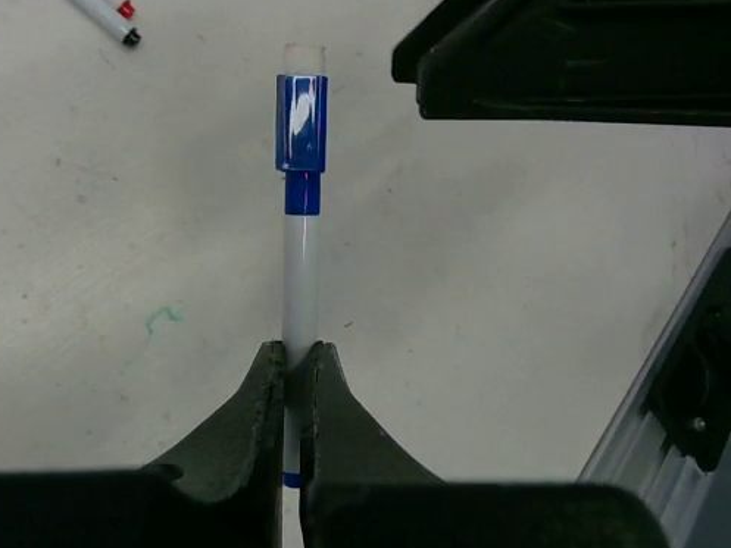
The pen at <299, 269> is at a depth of 14.1 cm.
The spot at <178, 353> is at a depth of 25.1 cm.
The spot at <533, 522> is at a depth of 3.3 cm.
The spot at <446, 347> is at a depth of 32.8 cm.
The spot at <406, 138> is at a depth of 34.9 cm.
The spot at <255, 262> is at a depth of 28.0 cm.
